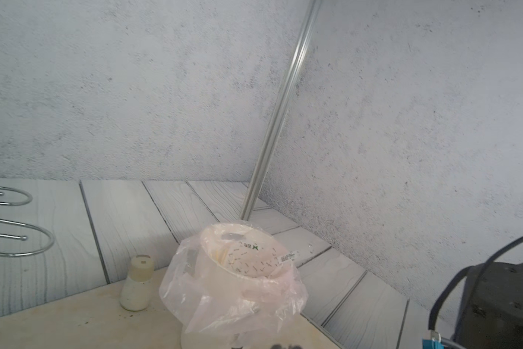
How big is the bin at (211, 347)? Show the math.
True span ≈ 24.0 cm
Edges: (183, 325), (281, 244)
Span in pixels = √((281 − 183)² + (325 − 244)²) = 127 px
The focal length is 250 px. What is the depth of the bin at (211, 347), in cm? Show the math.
Depth = focal length × true span ÷ span in pixels = 250 × 24.0 ÷ 127 = 47.2 cm
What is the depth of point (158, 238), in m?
0.685
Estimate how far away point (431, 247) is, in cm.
63.8
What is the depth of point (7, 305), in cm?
46.5
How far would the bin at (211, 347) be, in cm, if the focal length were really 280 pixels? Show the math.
Depth = focal length × true span ÷ span in pixels = 280 × 24.0 ÷ 127 = 52.9 cm
